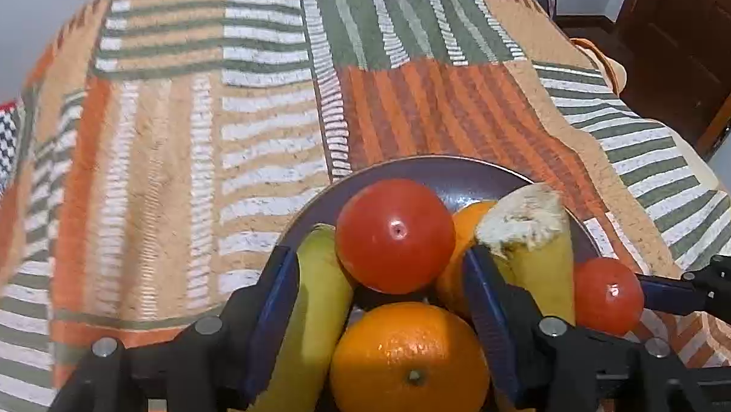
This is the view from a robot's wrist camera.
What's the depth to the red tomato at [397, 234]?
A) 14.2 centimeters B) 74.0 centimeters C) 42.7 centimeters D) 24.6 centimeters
A)
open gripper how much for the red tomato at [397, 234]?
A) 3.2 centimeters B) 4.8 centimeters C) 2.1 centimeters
B)
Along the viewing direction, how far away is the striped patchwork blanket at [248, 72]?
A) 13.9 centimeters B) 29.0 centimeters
B)
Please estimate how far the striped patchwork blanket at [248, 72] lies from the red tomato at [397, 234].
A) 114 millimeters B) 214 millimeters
B)
